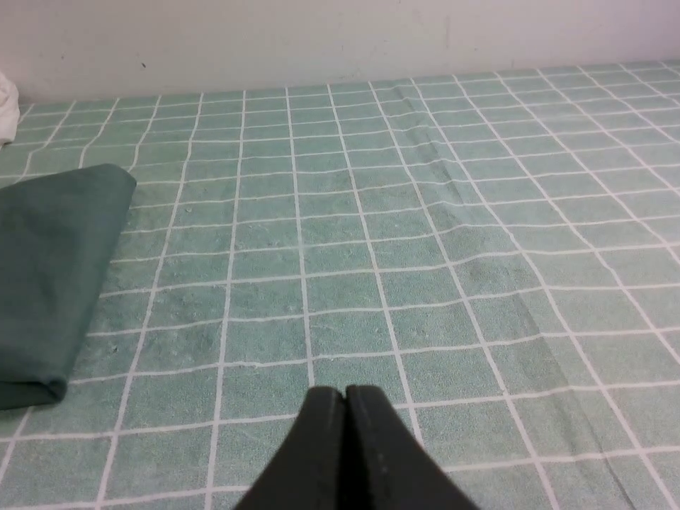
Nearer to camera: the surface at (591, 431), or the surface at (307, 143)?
surface at (591, 431)

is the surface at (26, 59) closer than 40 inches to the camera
Yes.

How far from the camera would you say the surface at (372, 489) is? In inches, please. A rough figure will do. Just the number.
3

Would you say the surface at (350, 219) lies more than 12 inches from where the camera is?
Yes.

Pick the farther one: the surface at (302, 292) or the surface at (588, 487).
surface at (302, 292)

